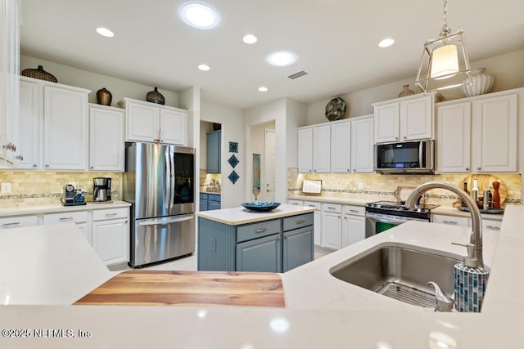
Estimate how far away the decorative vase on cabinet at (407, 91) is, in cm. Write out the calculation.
Edge pixels: (399, 93), (415, 93)
Real size ≈ 22.5 cm
Size in pixels = 415 − 399 = 16 px
Focal length ≈ 240 px
Depth = focal length × real size ÷ size in pixels = 240 × 22.5 ÷ 16 = 337.5 cm
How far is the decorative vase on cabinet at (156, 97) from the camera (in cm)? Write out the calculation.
Edge pixels: (145, 98), (164, 98)
Real size ≈ 30.5 cm
Size in pixels = 164 − 145 = 19 px
Depth = focal length × real size ÷ size in pixels = 240 × 30.5 ÷ 19 = 385.3 cm
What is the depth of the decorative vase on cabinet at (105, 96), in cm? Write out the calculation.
Edge pixels: (104, 87), (104, 105)
Real size ≈ 25.3 cm
Size in pixels = 105 − 87 = 18 px
Depth = focal length × real size ÷ size in pixels = 240 × 25.3 ÷ 18 = 337.3 cm
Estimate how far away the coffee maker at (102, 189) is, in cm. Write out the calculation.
Edge pixels: (102, 177), (102, 202)
Real size ≈ 34.5 cm
Size in pixels = 202 − 177 = 25 px
Depth = focal length × real size ÷ size in pixels = 240 × 34.5 ÷ 25 = 331.2 cm
